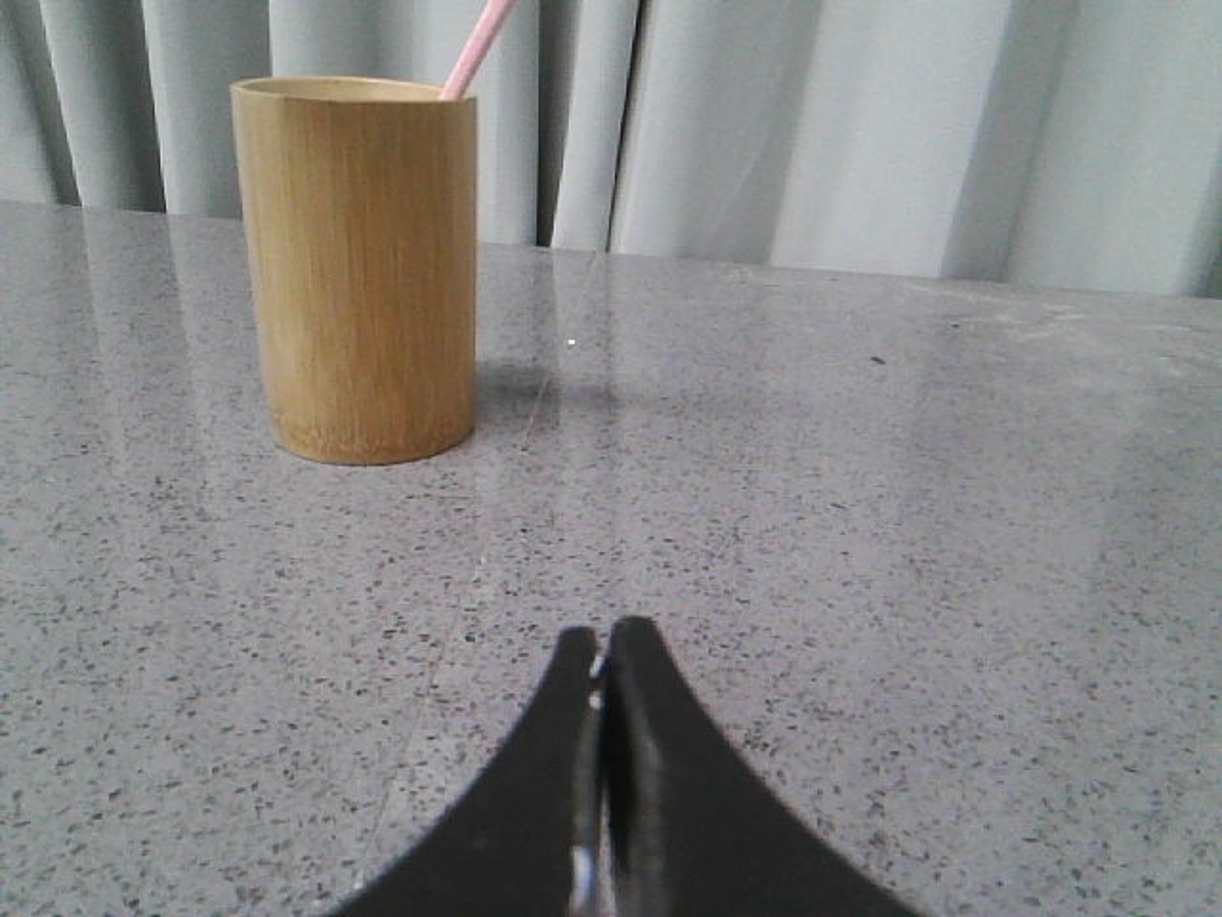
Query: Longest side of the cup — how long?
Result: 5.8 inches
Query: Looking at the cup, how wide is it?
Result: 3.0 inches
